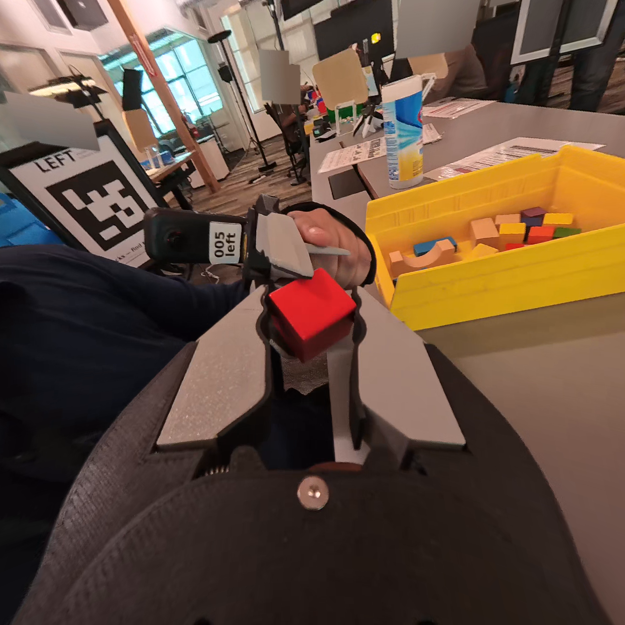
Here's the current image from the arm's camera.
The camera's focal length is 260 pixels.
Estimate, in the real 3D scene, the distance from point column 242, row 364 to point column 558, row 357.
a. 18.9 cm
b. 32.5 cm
b

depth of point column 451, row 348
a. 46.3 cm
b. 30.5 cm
b

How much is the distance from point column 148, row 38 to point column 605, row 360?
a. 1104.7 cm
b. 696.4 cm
b

